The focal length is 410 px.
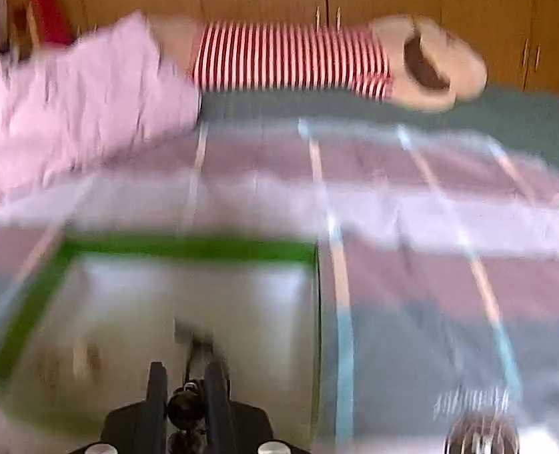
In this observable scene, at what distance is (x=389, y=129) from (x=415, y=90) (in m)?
0.224

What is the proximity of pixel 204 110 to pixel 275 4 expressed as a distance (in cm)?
51.0

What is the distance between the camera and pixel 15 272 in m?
0.460

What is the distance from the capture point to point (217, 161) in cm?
69.9

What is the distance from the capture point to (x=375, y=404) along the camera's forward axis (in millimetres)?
339

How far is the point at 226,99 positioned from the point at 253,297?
0.678 metres

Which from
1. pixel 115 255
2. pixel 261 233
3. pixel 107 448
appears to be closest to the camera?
pixel 107 448

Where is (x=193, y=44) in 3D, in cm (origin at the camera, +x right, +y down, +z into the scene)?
(-20.5, -48.8, 99.5)

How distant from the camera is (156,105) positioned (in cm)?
73.1

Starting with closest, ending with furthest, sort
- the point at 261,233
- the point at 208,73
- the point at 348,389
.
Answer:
the point at 348,389 → the point at 261,233 → the point at 208,73

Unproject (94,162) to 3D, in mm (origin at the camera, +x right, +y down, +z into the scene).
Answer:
(-327, -123, 679)

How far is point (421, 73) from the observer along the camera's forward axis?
3.122ft

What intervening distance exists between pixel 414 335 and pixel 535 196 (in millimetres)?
447

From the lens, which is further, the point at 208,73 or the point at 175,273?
the point at 208,73

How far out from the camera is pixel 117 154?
2.334 ft

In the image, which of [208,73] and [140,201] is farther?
[208,73]

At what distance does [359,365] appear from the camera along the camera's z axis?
0.373m

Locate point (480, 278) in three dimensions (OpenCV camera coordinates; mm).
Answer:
(259, 57, 475)

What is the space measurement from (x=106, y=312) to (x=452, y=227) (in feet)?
1.563

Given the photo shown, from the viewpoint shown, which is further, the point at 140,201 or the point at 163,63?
the point at 163,63

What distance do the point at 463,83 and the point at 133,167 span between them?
2.840ft

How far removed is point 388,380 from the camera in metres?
0.359

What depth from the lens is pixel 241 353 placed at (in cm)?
38.0
